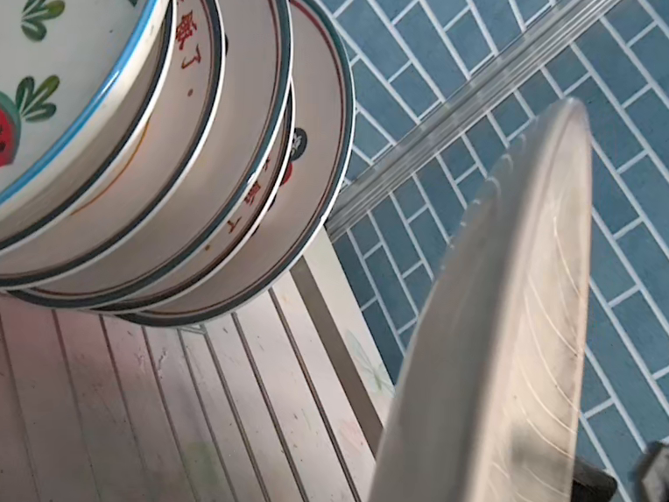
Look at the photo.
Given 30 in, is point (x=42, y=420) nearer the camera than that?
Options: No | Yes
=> Yes
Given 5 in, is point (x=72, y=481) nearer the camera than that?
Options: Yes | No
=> No
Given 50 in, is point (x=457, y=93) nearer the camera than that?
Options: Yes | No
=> Yes
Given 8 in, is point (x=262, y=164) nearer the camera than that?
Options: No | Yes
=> No
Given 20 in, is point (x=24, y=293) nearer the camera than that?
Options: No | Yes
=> Yes
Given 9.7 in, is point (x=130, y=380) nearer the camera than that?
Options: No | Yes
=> No
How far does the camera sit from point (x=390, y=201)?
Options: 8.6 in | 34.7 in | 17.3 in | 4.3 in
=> 34.7 in
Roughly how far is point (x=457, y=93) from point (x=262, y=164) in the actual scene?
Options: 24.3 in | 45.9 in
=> 24.3 in
